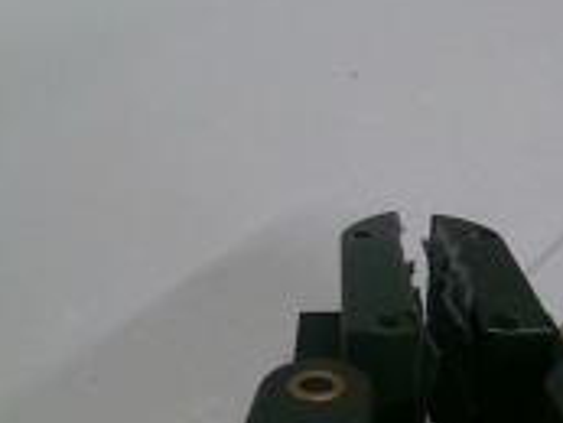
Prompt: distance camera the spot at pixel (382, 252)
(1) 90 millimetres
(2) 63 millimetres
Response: (1)

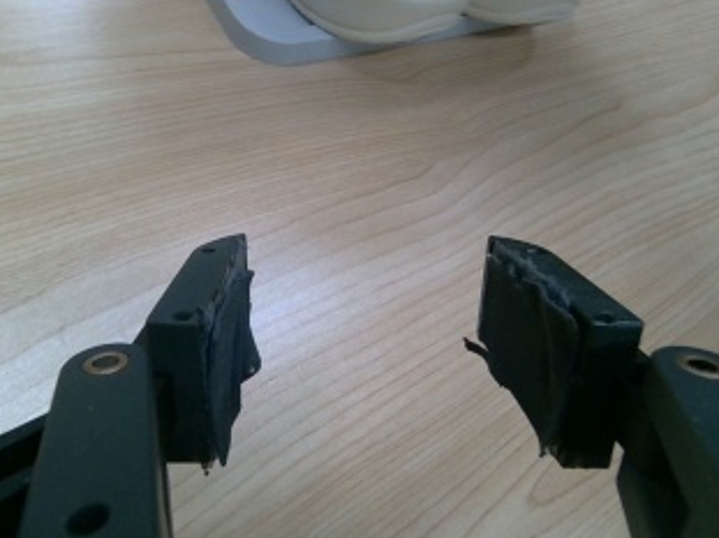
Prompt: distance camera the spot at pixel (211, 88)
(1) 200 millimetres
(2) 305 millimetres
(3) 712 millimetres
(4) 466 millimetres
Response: (1)

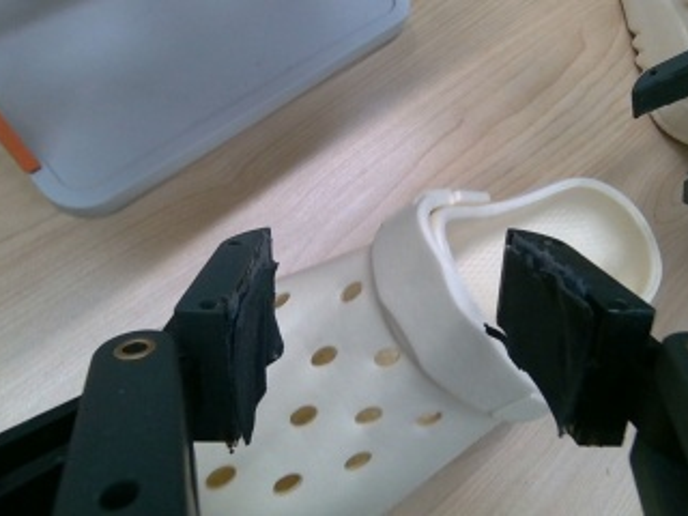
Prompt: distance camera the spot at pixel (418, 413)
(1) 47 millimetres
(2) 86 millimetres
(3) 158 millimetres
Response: (3)

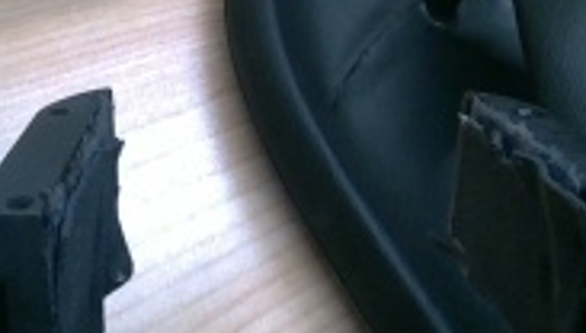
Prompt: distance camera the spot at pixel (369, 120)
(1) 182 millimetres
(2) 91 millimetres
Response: (1)

